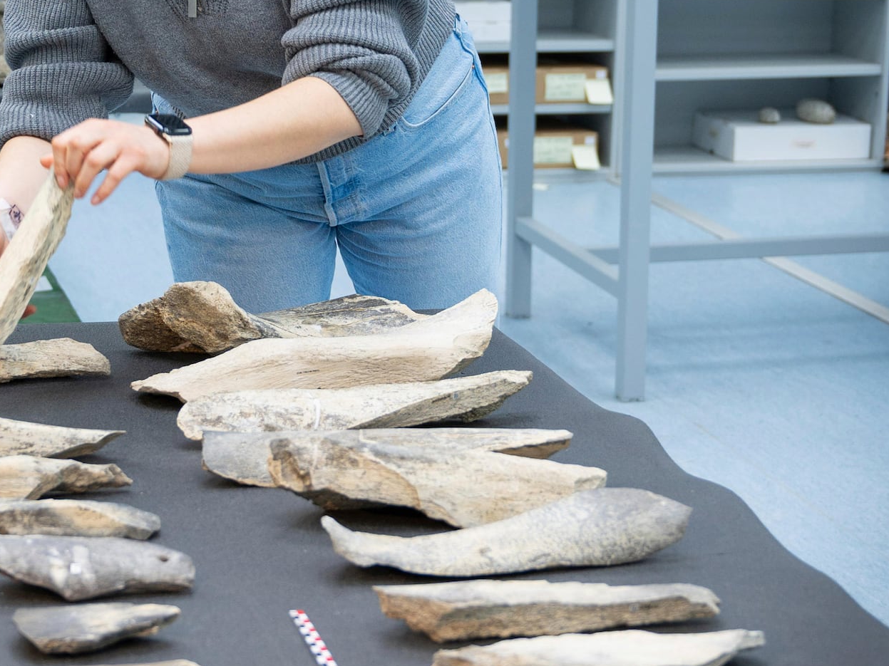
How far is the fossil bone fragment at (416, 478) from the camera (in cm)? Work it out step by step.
Opposite edges: (273, 437), (599, 486)
Physical span ≈ 25.5 cm
Apparent span = √((599 - 273)² + (486 - 437)²) = 330 px
Focal length ≈ 1670 px
Distance = focal length · physical span / apparent span = 1670 · 25.5 / 330 = 129.0 cm
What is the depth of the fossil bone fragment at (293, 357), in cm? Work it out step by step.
Opposite edges: (133, 389), (497, 311)
Physical span ≈ 34.6 cm
Apparent span = √((497 - 133)² + (389 - 311)²) = 372 px
Distance = focal length · physical span / apparent span = 1670 · 34.6 / 372 = 155.3 cm
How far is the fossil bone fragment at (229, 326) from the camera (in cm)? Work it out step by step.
Opposite edges: (118, 318), (423, 316)
Physical span ≈ 30.1 cm
Apparent span = √((423 - 118)² + (318 - 316)²) = 305 px
Distance = focal length · physical span / apparent span = 1670 · 30.1 / 305 = 164.8 cm
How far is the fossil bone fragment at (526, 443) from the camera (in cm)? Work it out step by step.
Opposite edges: (202, 452), (565, 447)
Physical span ≈ 30.1 cm
Apparent span = √((565 - 202)² + (452 - 447)²) = 363 px
Distance = focal length · physical span / apparent span = 1670 · 30.1 / 363 = 138.5 cm
